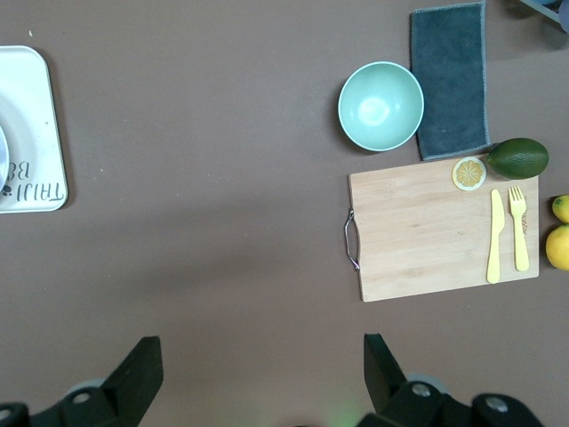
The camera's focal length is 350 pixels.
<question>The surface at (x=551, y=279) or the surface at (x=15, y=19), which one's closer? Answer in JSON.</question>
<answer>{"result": "surface at (x=15, y=19)"}</answer>
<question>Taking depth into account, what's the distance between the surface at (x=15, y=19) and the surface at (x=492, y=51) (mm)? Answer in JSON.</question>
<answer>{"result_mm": 773}</answer>
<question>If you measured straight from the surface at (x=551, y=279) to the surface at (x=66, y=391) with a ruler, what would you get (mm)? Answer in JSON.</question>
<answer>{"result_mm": 943}</answer>
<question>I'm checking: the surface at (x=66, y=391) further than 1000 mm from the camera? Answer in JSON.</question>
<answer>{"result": false}</answer>
